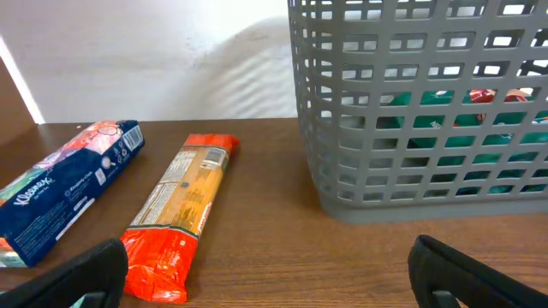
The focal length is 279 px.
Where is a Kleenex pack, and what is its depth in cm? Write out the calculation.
Position in the image: (65, 193)
Edges: (35, 164), (86, 209)
Span in the image = sqrt((86 - 35)^2 + (209 - 164)^2) = 68 px
Real span ≈ 8.3 cm
Depth = focal length * real span / span in the image = 279 * 8.3 / 68 = 34.1 cm
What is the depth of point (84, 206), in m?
0.36
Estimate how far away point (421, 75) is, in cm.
21.5
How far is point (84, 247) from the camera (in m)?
0.32
